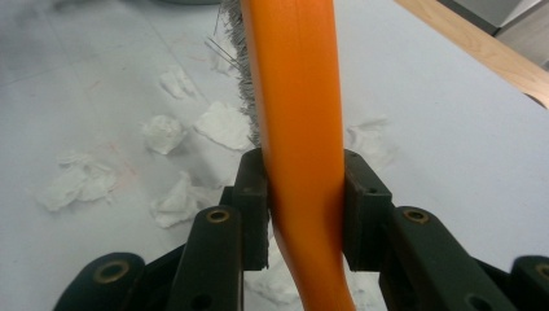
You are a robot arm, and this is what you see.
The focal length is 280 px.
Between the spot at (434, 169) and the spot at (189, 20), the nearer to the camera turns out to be the spot at (434, 169).
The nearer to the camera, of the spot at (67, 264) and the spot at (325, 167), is the spot at (325, 167).
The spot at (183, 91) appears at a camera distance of 27.3 cm.
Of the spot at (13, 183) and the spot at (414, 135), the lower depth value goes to the spot at (13, 183).
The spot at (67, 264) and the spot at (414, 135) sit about 30.0 cm from each other.
